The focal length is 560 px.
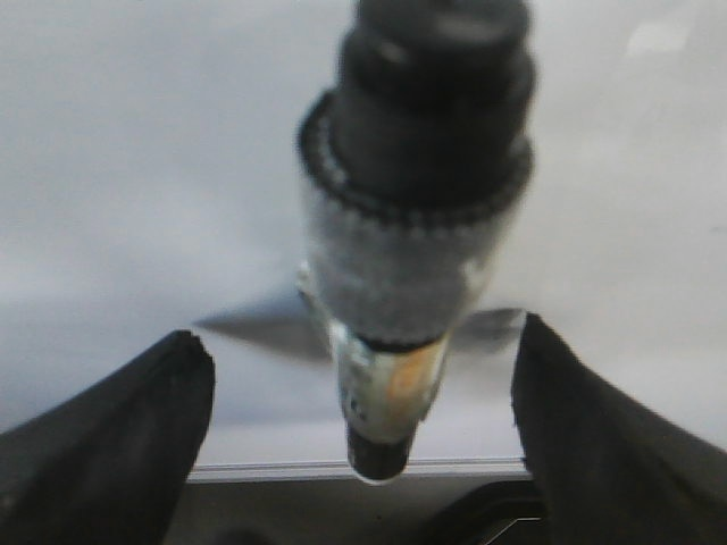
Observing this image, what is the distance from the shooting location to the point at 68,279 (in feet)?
0.421

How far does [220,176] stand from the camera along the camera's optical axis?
4.05 inches

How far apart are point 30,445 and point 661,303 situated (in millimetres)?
132

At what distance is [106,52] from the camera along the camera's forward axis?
83 mm

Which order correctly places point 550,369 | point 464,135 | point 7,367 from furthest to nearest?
1. point 7,367
2. point 550,369
3. point 464,135

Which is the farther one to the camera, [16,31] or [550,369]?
[550,369]

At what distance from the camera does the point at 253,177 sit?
10.3cm

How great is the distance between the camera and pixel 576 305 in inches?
5.33

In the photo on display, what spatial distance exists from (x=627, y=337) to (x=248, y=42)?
123mm

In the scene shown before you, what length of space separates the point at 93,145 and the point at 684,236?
0.375ft

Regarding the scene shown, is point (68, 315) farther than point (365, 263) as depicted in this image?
Yes

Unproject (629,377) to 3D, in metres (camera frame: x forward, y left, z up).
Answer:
(0.170, -0.080, -0.039)

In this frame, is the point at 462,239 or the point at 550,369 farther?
the point at 550,369

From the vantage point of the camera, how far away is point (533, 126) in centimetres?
7.4

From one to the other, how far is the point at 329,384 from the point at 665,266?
102 millimetres

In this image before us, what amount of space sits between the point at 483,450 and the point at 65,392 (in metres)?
0.154

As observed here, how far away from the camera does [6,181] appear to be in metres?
0.104

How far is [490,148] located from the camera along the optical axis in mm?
72

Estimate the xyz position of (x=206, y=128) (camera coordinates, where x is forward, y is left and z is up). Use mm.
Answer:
(94, 27, 20)

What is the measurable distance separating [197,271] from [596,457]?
8.8 centimetres

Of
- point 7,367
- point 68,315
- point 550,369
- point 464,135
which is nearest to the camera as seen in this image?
point 464,135

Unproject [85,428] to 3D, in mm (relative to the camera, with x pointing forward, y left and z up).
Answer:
(79, 39, -25)

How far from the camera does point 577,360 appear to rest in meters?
0.103
